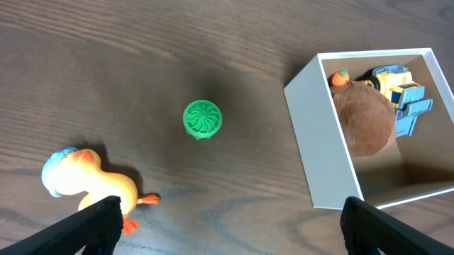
If you reflected this image in a mirror held along its bottom edge, would the reflection show the yellow duck toy at column 73, row 174 to the right or left of the green round toy at column 202, row 116?
left
Suppose you tipped the photo onto its side so its top edge faced right. Which of the yellow duck toy at column 73, row 174 or the green round toy at column 202, row 116 would sit nearer the right edge?
the green round toy
For someone opposite the camera, to bring the green round toy at column 202, row 116 closer to the yellow duck toy at column 73, row 174, should I say move it to your left or right?
right
